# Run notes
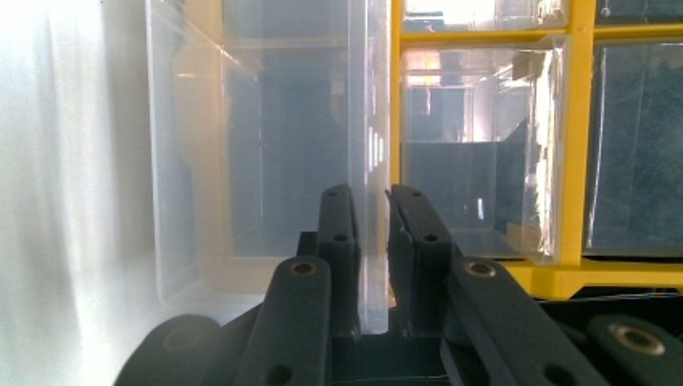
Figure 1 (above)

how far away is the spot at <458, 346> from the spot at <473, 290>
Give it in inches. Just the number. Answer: 0.5
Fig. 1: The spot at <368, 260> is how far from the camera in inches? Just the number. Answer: 3.4
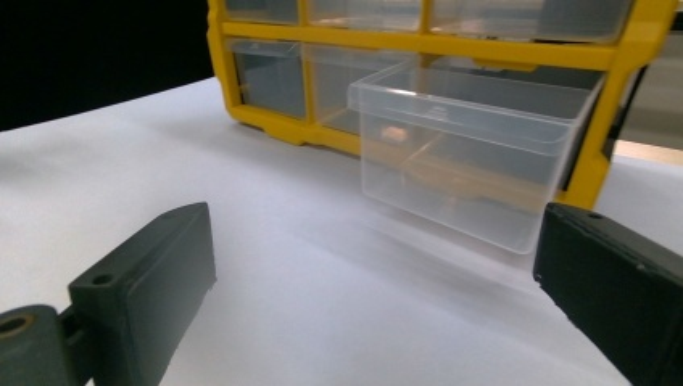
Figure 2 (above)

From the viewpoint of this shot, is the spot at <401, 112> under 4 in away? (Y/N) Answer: N
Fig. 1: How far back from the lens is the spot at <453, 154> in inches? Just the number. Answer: 7.2
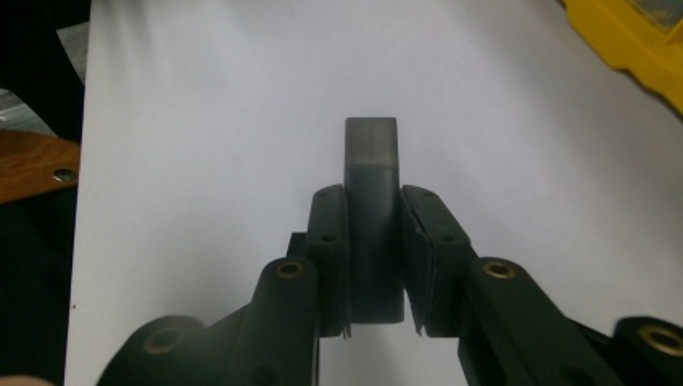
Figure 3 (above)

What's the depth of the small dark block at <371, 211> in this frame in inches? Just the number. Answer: 3.9
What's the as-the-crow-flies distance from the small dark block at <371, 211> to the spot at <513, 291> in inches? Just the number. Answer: 1.8
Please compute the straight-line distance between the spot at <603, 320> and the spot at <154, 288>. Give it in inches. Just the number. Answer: 8.5
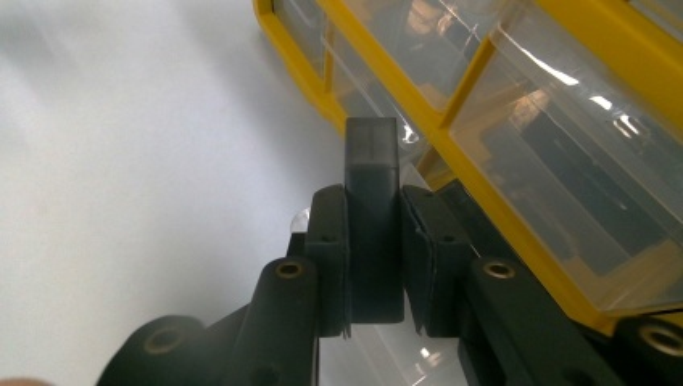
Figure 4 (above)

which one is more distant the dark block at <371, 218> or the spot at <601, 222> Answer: spot at <601, 222>
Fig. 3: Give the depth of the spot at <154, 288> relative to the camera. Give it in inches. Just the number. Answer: 7.1
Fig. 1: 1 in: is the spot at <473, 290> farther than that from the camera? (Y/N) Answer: Y
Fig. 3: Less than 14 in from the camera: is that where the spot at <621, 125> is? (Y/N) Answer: Y
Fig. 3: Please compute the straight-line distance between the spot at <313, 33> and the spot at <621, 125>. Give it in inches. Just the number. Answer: 8.2
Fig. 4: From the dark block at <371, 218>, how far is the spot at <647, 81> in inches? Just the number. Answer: 3.4
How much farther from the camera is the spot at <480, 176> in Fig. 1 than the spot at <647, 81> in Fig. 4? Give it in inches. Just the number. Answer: 3.3
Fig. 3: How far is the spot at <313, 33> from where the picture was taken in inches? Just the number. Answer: 10.3
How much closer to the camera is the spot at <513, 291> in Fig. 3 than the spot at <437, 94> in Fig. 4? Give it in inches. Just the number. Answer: 5.1
